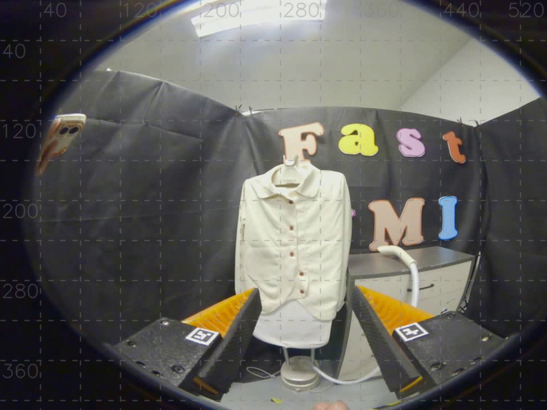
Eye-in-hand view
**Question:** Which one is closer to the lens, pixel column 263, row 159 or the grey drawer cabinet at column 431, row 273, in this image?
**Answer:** The grey drawer cabinet at column 431, row 273 is closer.

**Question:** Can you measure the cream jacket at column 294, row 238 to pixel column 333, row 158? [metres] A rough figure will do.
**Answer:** roughly 0.61 metres

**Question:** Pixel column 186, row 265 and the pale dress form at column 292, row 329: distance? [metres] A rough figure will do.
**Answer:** Approximately 0.50 metres.

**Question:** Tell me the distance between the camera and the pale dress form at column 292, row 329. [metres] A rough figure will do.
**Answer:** Approximately 0.54 metres.

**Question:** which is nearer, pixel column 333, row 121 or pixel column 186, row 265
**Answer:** Pixel column 186, row 265 is nearer.

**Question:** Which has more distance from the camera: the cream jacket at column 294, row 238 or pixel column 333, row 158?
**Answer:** Pixel column 333, row 158 is the more distant one.

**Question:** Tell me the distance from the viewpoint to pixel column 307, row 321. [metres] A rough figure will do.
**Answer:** Approximately 0.54 metres.

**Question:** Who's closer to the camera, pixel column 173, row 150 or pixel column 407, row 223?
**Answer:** Looks like pixel column 173, row 150.

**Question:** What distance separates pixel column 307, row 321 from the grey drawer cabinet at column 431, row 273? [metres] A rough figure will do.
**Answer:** 0.48 metres

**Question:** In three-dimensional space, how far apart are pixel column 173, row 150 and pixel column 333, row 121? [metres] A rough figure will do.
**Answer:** Around 0.89 metres.

